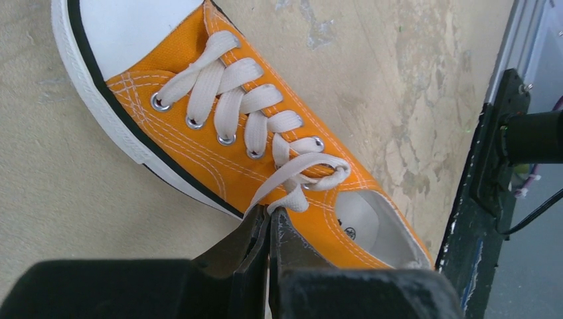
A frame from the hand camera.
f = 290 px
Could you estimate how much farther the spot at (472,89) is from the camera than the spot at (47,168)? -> 8.4 inches
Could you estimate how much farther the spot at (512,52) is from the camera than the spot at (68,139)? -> 10.4 inches
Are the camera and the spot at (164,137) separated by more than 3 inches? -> yes
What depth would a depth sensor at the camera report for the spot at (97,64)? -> 4.7 inches
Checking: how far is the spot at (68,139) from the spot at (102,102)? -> 1.5 inches
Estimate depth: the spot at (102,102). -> 4.9 inches
